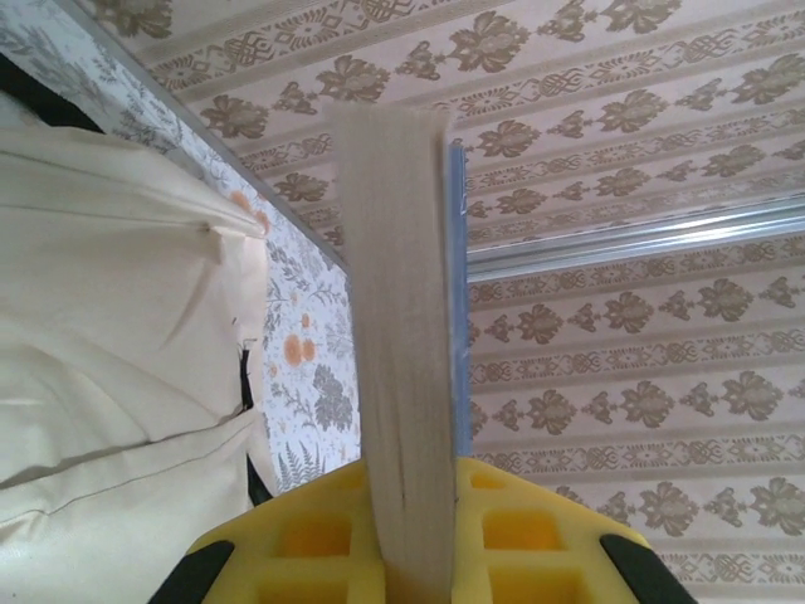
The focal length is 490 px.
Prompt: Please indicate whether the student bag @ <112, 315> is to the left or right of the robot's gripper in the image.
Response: left

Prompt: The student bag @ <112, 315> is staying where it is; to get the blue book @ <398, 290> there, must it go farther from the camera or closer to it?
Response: farther

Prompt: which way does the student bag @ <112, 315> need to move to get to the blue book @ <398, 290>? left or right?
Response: right

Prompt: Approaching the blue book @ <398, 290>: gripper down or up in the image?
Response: up

